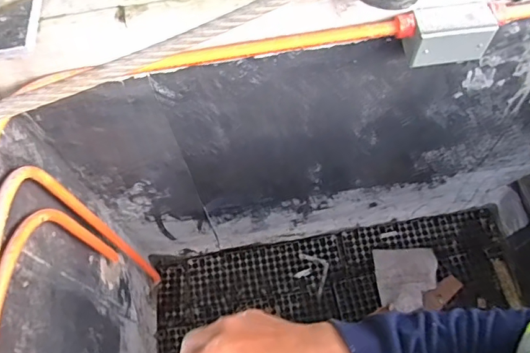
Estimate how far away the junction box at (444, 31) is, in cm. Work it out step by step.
Edge pixels: (402, 39), (498, 28)
Physical size: about 14.6 cm
Apparent size = sqrt((498 - 402)^2 + (39 - 28)^2) = 97 px
Focal length: about 470 px
Depth = focal length * physical size / apparent size = 470 * 14.6 / 97 = 70.7 cm
